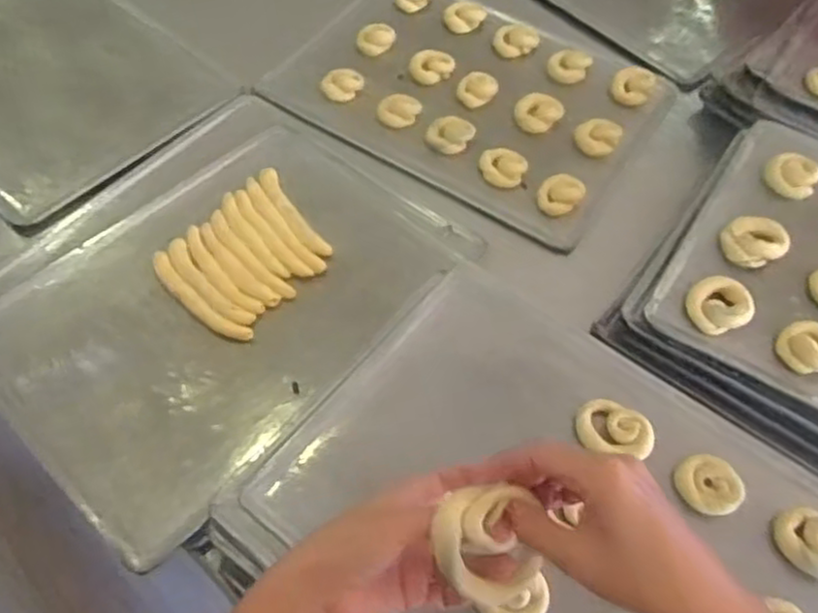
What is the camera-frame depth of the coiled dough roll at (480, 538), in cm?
41.3
